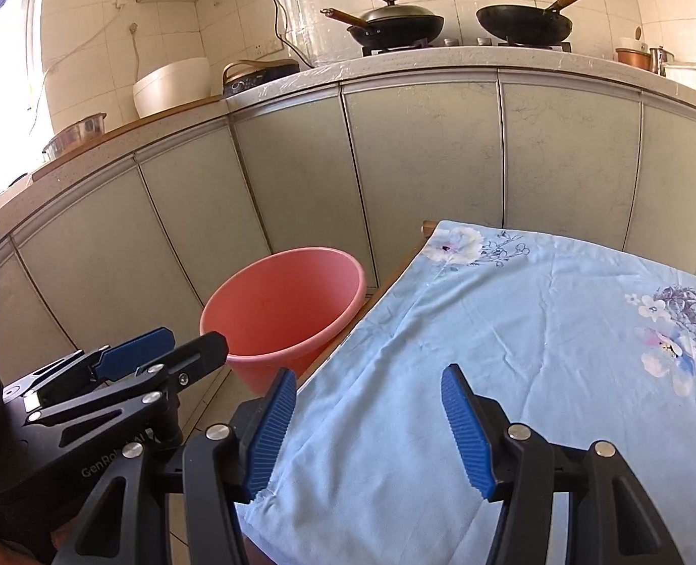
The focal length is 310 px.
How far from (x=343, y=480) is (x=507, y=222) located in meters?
0.78

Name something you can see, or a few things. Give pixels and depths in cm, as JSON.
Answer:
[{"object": "tablecloth", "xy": [544, 343], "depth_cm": 25.0}]

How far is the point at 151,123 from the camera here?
57.0 cm

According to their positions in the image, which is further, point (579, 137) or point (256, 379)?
point (579, 137)

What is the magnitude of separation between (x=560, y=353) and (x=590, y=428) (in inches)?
3.26

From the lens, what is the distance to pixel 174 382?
0.11 metres

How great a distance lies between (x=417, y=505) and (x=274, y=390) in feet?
0.48

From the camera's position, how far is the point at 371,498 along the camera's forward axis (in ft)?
0.58

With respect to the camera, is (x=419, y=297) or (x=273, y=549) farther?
(x=419, y=297)

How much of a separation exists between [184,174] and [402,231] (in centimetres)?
63.9

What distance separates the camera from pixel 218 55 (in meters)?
1.21

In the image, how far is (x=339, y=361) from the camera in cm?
28.4

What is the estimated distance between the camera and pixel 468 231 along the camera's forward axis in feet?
1.37

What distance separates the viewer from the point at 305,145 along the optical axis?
2.706 ft

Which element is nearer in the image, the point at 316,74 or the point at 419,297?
the point at 419,297

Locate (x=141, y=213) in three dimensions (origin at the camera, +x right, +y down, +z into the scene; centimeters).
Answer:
(-49.5, -16.7, 60.7)

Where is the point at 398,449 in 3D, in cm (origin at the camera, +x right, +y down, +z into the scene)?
(3.7, 12.5, 20.6)

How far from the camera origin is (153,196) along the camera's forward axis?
63.5 centimetres
